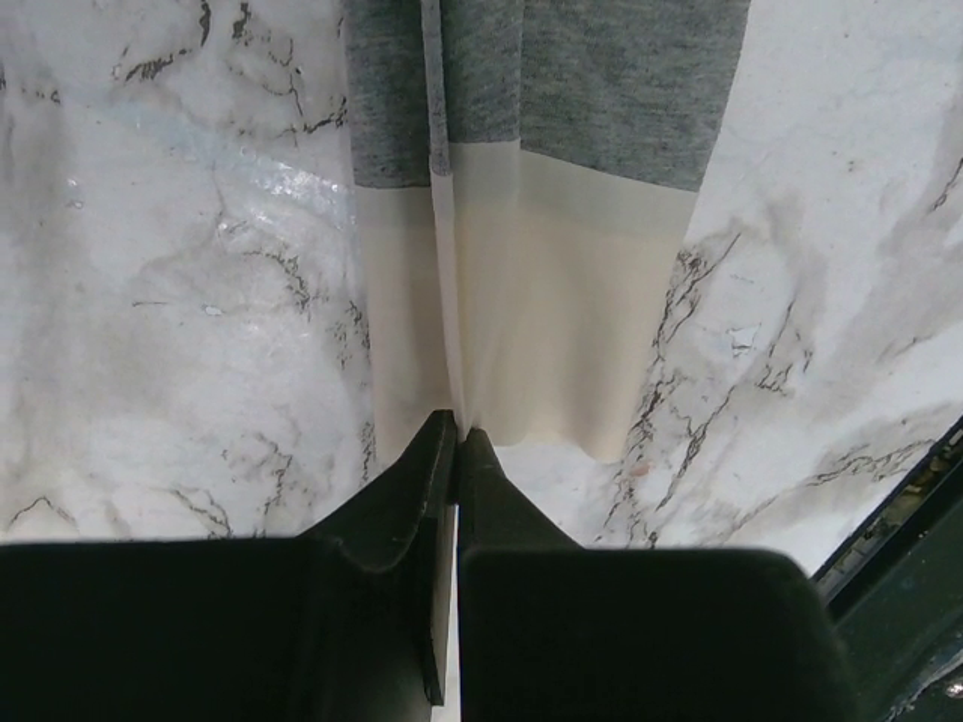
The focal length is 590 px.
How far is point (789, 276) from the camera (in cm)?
15.6
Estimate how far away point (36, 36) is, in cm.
11.3
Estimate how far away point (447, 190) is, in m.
0.12
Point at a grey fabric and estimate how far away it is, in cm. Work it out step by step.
Location: (610, 86)
Edges: (351, 95), (727, 95)
Size in pixels = 727 - 351 = 376 px
Actual size ~ 8.1 cm
Depth = focal length * actual size / size in pixels = 590 * 8.1 / 376 = 12.7 cm
